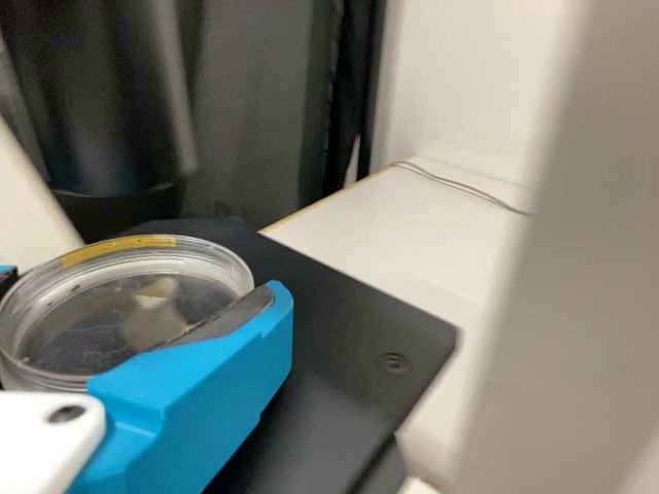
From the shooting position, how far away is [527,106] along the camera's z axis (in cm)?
65.8

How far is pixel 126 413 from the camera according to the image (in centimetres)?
6.7
